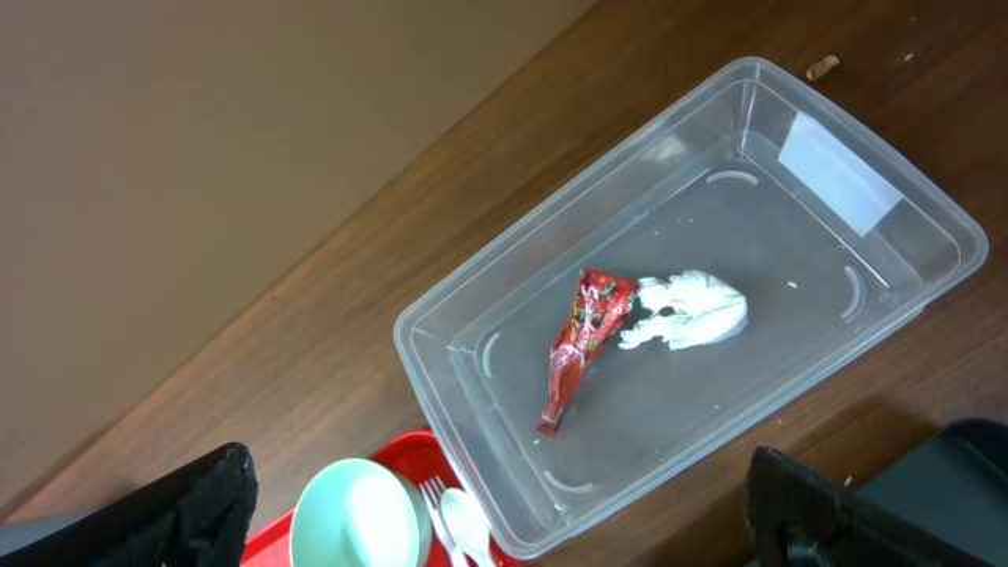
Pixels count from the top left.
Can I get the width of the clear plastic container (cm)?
19.2cm or so.
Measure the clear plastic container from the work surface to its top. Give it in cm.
Its top is 10.0cm up.
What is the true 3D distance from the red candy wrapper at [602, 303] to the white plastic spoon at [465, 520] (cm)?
Estimated: 20.2cm.
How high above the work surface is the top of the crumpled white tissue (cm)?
It reaches 3.9cm.
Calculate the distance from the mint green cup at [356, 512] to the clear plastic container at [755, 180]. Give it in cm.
approx 42.5cm
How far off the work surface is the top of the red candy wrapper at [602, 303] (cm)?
Its top is 2.7cm up.
